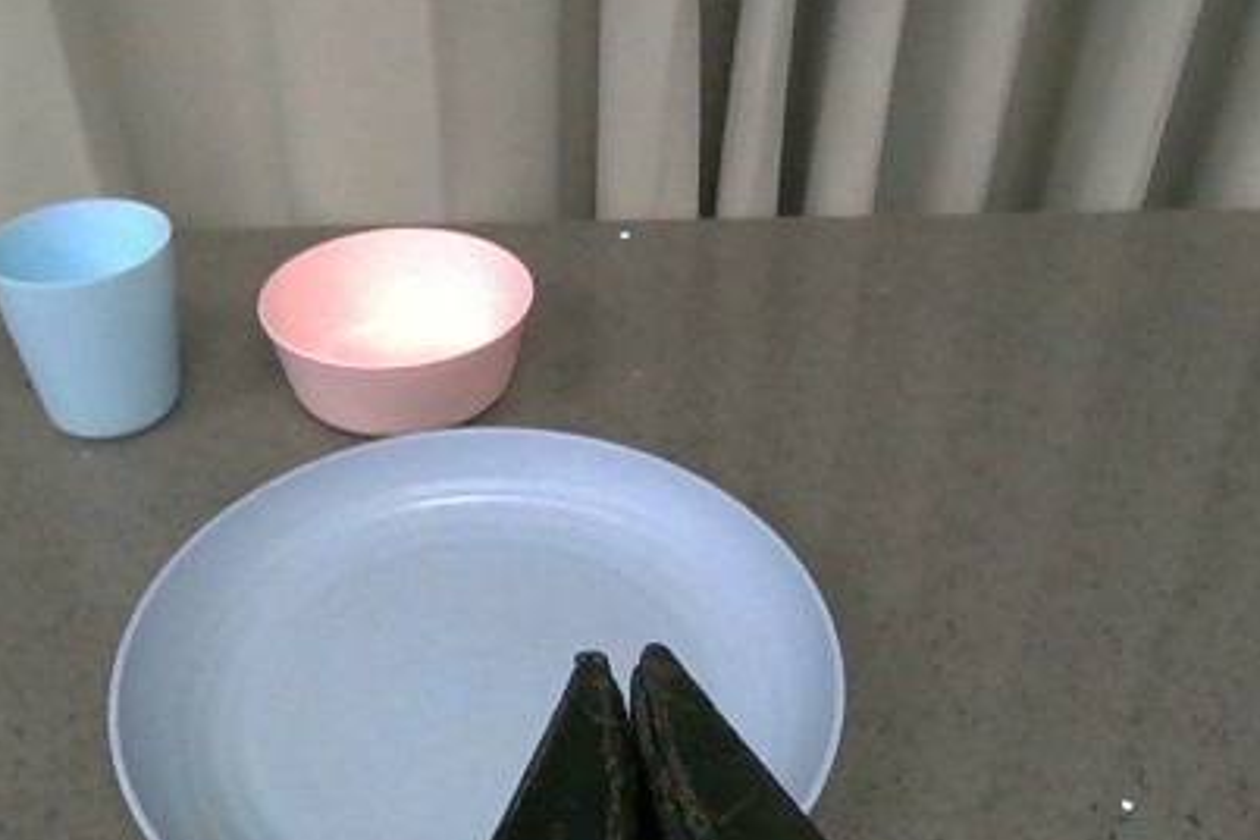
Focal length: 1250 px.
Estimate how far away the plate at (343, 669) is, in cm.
39.5
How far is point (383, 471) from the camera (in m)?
0.472
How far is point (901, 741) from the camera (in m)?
0.392
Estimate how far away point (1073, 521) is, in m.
0.482
